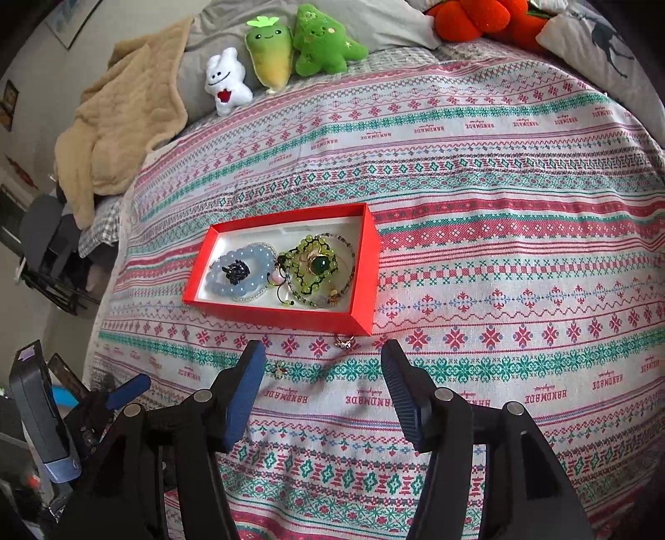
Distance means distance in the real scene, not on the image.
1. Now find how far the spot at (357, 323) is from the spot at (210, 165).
41.8 centimetres
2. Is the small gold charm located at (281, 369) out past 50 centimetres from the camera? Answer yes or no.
no
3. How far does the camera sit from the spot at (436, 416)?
6.8 centimetres
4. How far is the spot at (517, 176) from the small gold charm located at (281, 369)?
31.5 centimetres
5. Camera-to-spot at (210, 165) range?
41.2 centimetres
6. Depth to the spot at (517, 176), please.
20.1 centimetres
